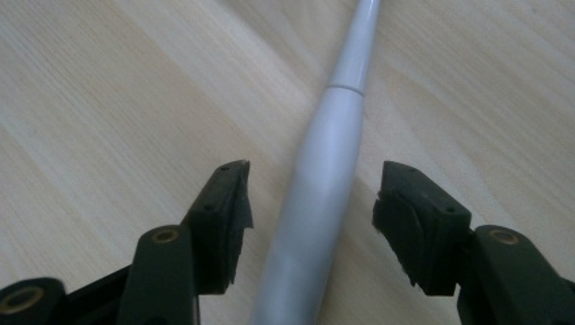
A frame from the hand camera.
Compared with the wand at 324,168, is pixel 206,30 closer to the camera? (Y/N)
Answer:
N
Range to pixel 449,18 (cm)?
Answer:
13.4 cm
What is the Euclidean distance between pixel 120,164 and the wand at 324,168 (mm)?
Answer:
97 mm
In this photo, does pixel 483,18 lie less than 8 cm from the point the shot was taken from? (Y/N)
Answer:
N
